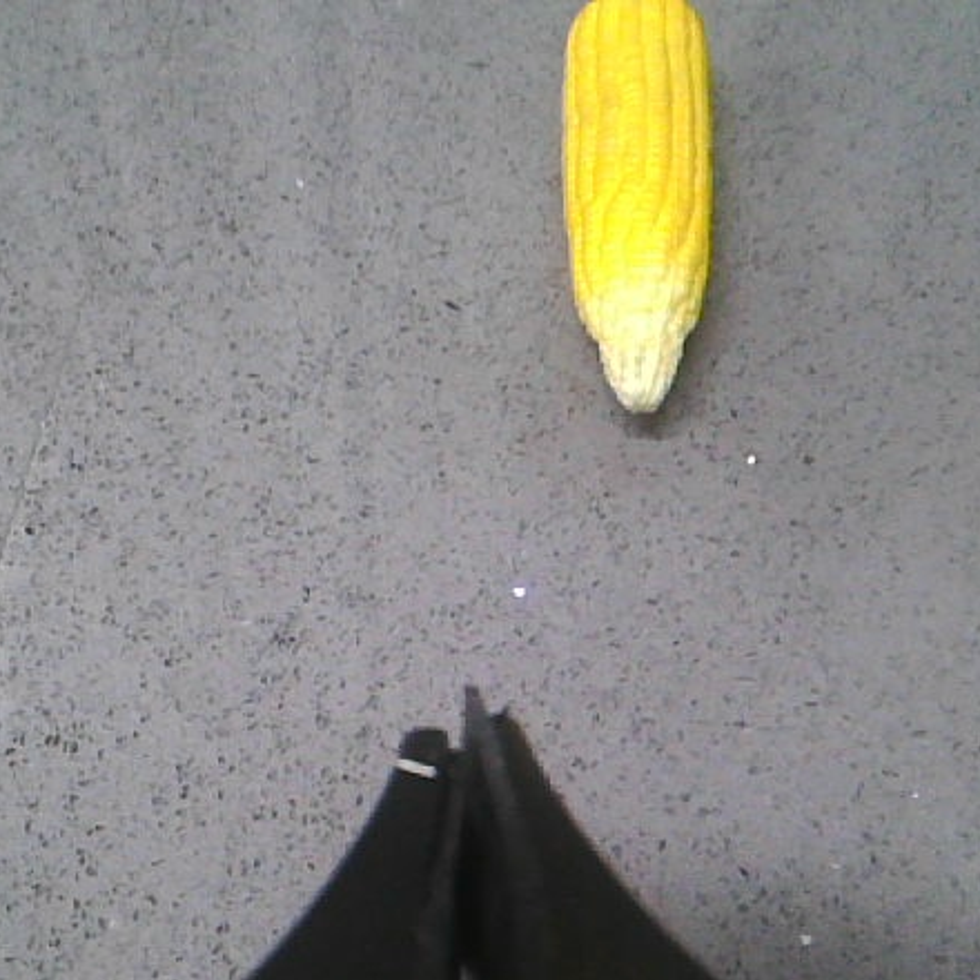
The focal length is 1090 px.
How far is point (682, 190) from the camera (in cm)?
34.4
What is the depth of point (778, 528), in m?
0.33
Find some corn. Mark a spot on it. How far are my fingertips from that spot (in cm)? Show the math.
Where the fingertips would meet: pixel (475, 809), depth ≈ 11.7 cm
Corn: pixel (640, 67), depth ≈ 37.1 cm
Forward = object depth - fingertip depth = 37.1 - 11.7 = 25.4 cm
Right of the fingertips ≈ 6.2 cm
Down from the fingertips ≈ -18.0 cm
Distance = sqrt(forward^2 + right^2 + down^2) = sqrt(25.4^2 + 6.2^2 + (-18.0)^2) = 31.7 cm
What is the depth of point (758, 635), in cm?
30.8
